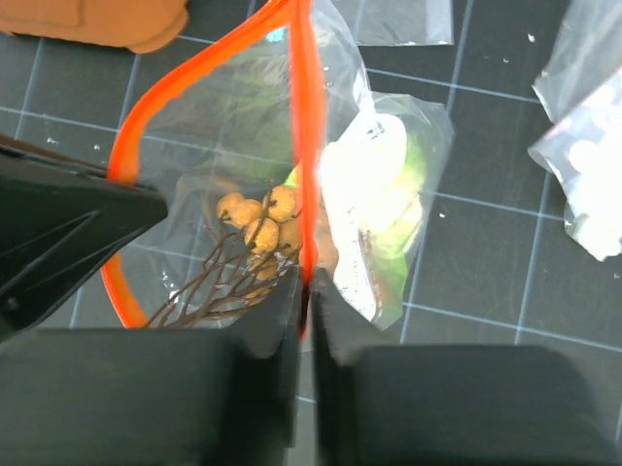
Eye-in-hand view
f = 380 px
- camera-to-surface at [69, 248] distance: 148 mm
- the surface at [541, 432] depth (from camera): 30 mm
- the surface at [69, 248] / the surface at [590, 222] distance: 393 mm
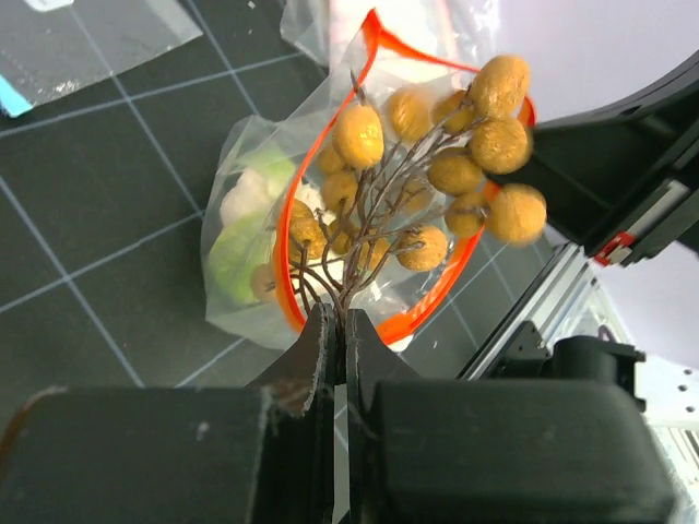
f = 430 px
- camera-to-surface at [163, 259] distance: 335 mm
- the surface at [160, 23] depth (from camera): 375 mm
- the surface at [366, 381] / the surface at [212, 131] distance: 356 mm
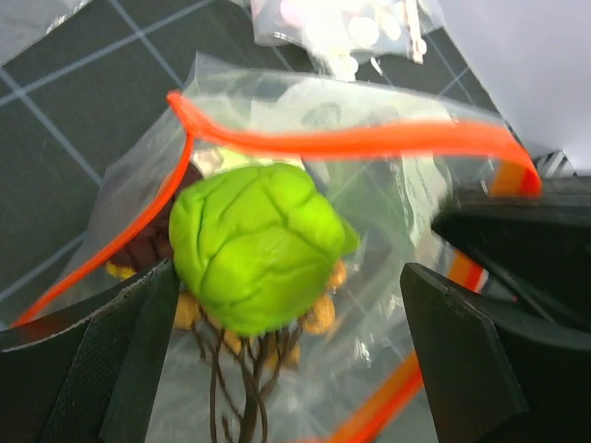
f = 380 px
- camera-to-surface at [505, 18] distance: 486 mm
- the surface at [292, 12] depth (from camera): 340 mm
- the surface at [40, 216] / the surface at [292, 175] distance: 218 mm
